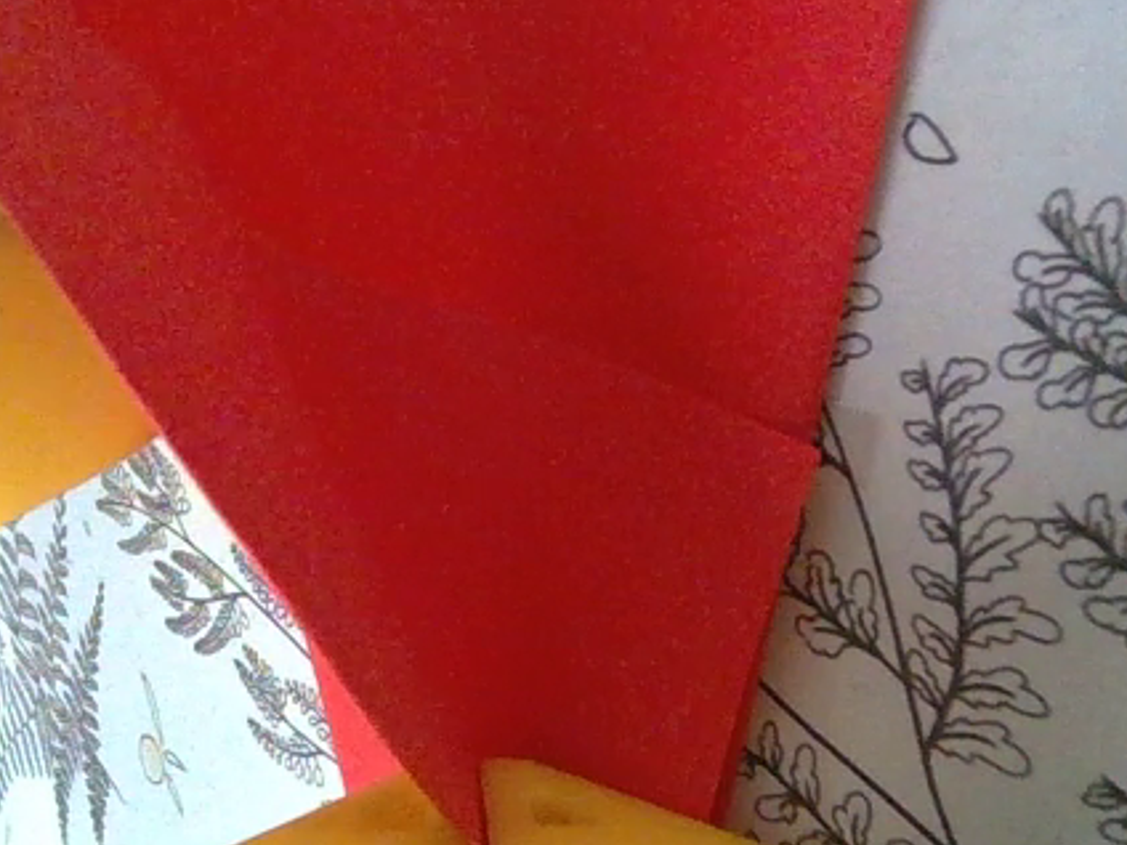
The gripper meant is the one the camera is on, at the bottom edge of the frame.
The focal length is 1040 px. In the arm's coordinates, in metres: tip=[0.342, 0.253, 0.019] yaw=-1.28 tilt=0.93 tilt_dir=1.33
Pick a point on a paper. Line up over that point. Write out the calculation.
Paper: at (527, 601)
Where the gripper would land: (539, 787)
Offset right in the image ≈ 0.009 m
Offset up in the image ≈ 0.021 m
Image right, in the arm's axes = (cos(yaw), sin(yaw)) = (cos(-1.28), sin(-1.28)) = (0.287, -0.958)
Image up, in the arm's axes = (-sin(yaw), cos(yaw)) = (0.958, 0.287)
Move = offset right × image right + offset up × image up = 0.009 × (0.287, -0.958) + 0.021 × (0.958, 0.287) = (0.023, -0.003) m
Target = tip + move = (0.342, 0.253) + (0.023, -0.003) = (0.365, 0.250) m
Length of the move = √(0.023² + (-0.003)²) = 0.023 m
Lined up before the move (within 0.02 m)? 0.023 ≥ 0.02, so no
